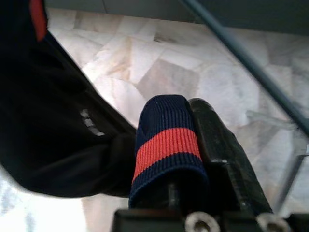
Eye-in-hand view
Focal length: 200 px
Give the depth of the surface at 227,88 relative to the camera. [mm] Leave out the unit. 849
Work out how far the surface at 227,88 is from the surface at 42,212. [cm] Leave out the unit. 87.7
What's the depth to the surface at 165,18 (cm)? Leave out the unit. 77.2
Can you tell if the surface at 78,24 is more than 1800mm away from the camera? No
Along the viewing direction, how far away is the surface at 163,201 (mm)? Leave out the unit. 68
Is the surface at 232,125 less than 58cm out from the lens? No
